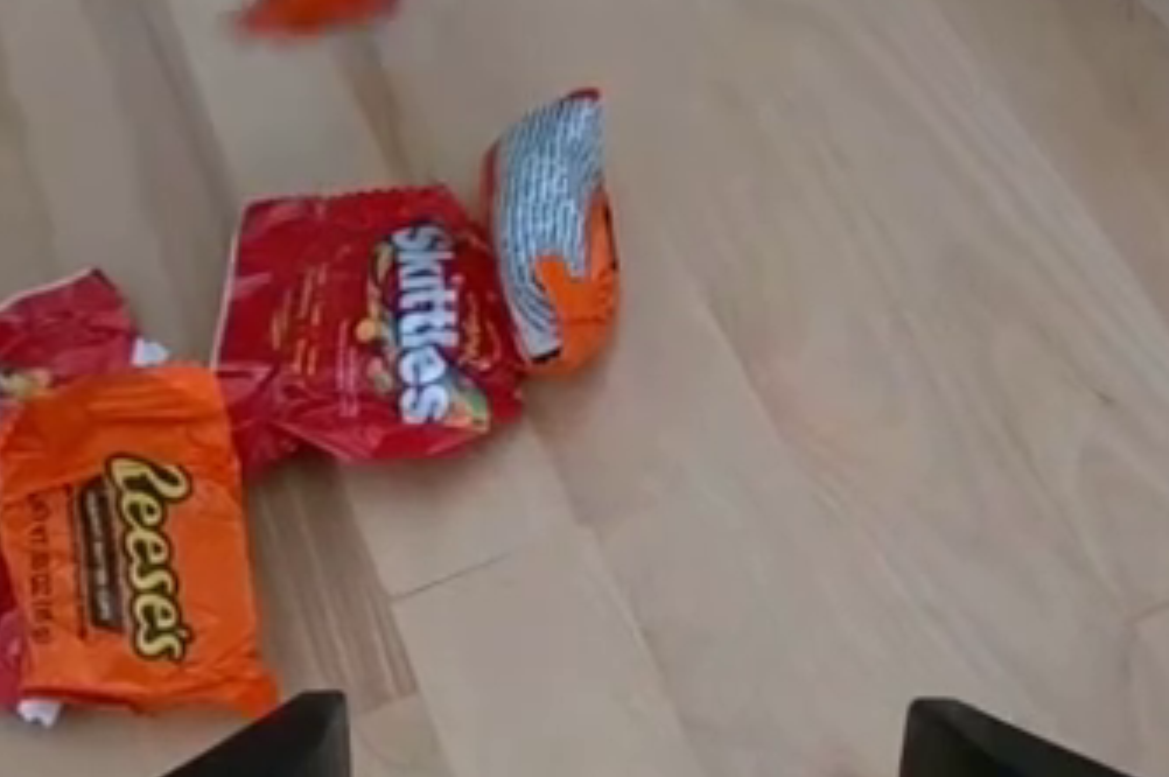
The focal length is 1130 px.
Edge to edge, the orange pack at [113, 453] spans 47 mm.
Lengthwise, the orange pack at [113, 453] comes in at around 69 mm.
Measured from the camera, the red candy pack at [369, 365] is 245 mm away.
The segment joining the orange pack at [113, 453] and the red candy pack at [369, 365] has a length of 56 mm.
